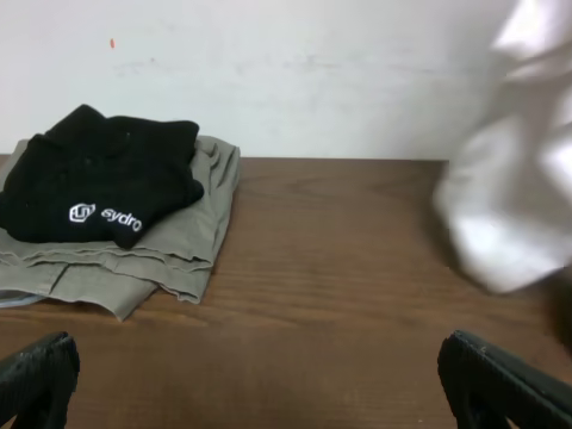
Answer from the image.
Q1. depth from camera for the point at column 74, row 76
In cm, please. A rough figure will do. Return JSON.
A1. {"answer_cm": 54}

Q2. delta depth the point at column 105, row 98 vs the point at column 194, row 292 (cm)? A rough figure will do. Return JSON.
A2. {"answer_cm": 22}

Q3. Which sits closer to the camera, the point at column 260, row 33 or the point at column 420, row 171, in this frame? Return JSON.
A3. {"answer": "point at column 260, row 33"}

